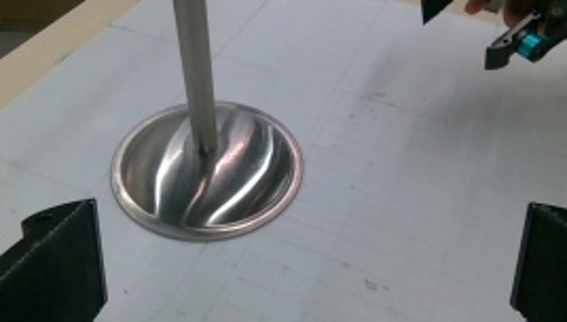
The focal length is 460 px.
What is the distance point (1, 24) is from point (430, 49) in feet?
5.210

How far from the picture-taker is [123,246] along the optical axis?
304 millimetres

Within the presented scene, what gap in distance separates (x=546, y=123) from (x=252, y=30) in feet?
0.984

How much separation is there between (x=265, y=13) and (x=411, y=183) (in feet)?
0.906

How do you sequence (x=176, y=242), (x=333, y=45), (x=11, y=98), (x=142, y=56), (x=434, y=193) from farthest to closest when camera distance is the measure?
(x=333, y=45), (x=142, y=56), (x=11, y=98), (x=434, y=193), (x=176, y=242)

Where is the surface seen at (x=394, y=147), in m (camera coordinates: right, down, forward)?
(0.092, -0.011, 0.391)

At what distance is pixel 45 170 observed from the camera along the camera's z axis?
0.347 m

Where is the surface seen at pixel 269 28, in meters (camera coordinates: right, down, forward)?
(-0.016, -0.142, 0.508)

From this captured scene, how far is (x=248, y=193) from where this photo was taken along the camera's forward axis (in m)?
0.337

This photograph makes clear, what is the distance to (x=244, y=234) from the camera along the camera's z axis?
0.318 metres

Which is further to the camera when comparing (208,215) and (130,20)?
(130,20)

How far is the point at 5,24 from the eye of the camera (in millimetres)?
1563

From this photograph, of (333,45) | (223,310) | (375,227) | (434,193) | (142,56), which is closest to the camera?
(223,310)

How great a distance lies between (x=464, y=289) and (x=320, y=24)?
1.086ft

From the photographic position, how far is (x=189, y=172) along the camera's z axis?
0.344 m

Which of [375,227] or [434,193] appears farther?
[434,193]

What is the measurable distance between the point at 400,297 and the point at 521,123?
223mm

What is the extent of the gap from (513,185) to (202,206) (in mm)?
243

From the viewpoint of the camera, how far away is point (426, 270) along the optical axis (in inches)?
12.08

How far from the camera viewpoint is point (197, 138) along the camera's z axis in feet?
1.135

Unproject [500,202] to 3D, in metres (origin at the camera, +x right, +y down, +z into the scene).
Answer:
(0.164, 0.032, 0.354)

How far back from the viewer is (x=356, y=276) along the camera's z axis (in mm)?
300

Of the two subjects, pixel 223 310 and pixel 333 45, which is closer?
pixel 223 310
